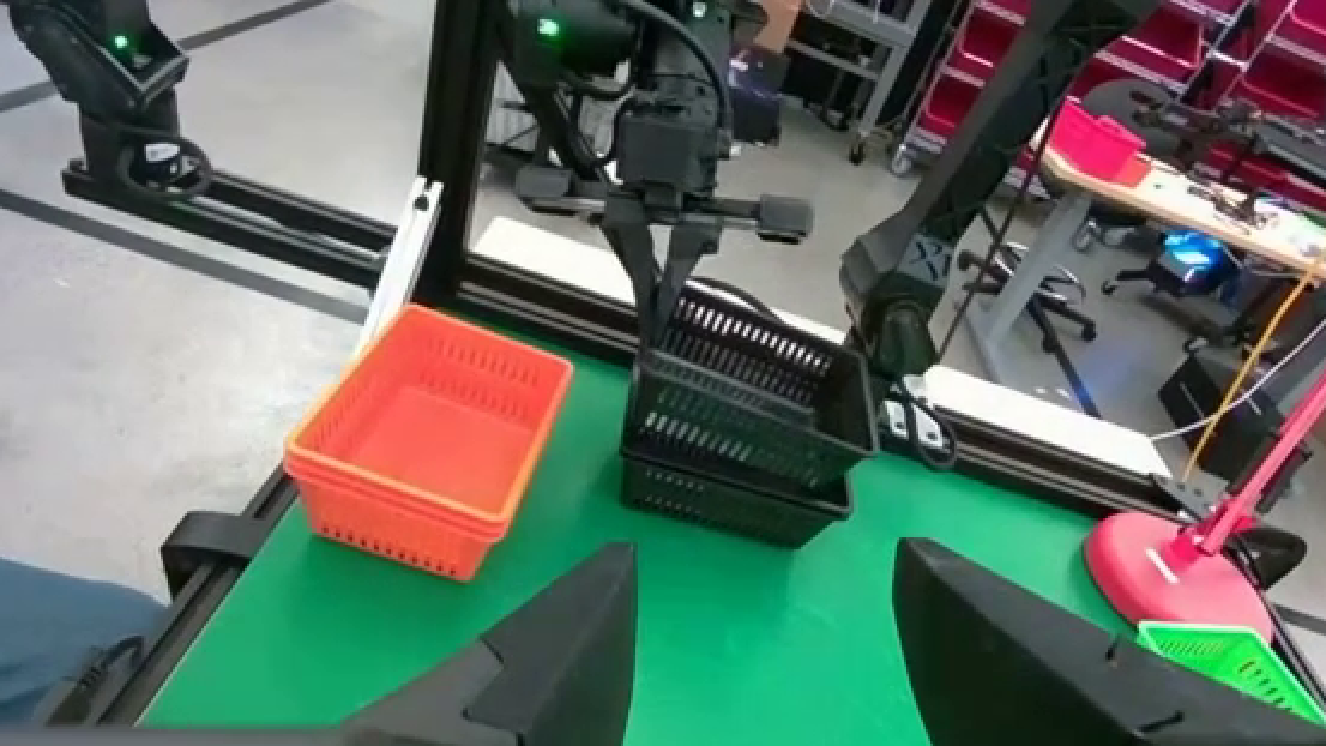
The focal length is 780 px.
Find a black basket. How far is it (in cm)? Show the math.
Pixel: (730, 504)
Edge pixels: (624, 485), (847, 517)
Apparent size = sqrt((847 - 624)^2 + (517 - 485)^2) = 225 px
Physical size ≈ 14.0 cm
Distance = focal length * physical size / apparent size = 780 * 14.0 / 225 = 48.5 cm
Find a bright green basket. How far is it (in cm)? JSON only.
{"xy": [1221, 651], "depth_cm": 52.0}
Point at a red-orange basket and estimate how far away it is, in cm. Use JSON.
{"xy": [416, 444], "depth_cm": 47.8}
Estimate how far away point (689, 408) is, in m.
0.474
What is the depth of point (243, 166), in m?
2.120
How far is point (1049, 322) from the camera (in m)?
2.923
